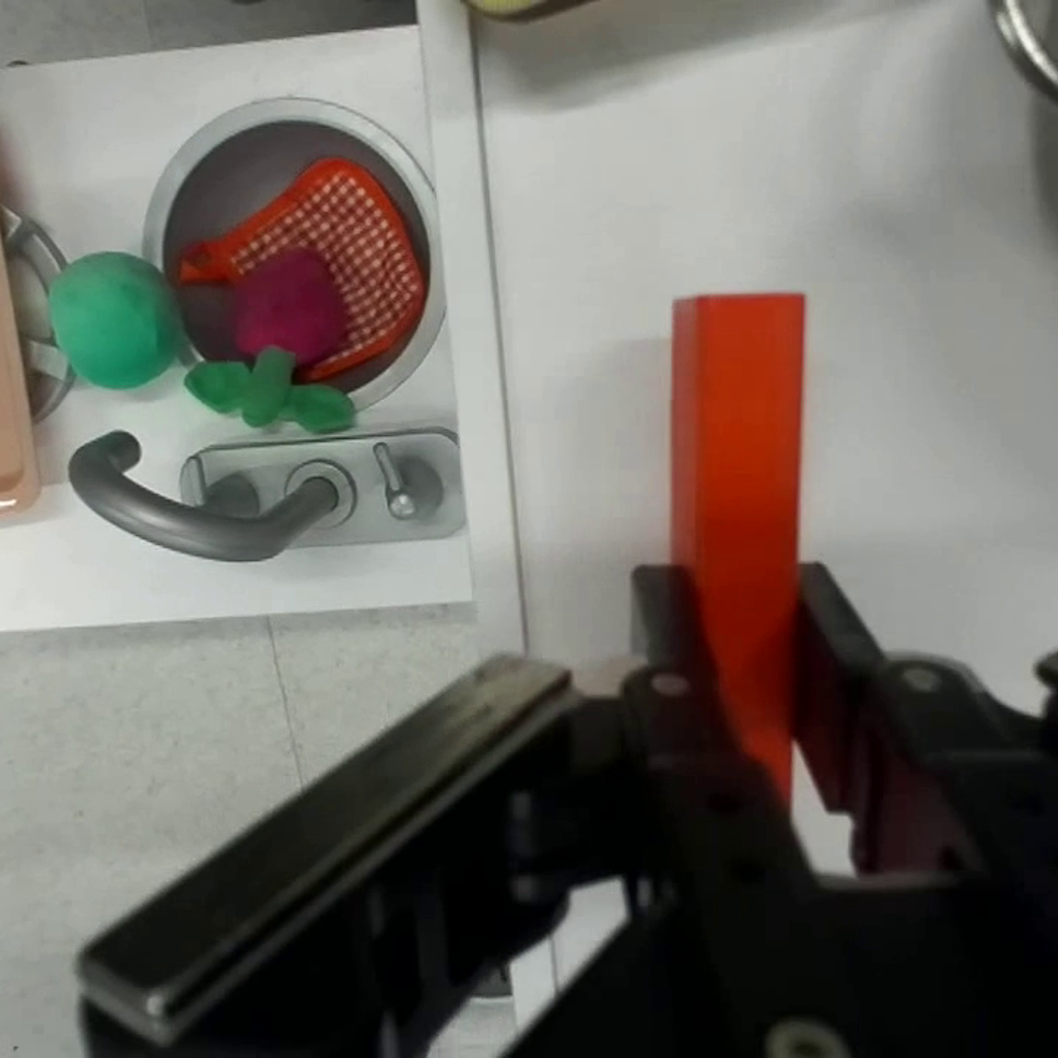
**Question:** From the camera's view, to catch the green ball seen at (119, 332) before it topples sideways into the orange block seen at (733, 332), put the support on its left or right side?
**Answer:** right

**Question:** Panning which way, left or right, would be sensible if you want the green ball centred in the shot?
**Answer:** left

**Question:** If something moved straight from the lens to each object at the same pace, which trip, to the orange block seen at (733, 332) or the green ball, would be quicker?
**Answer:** the orange block

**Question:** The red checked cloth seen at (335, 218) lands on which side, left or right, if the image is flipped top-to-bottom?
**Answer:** left

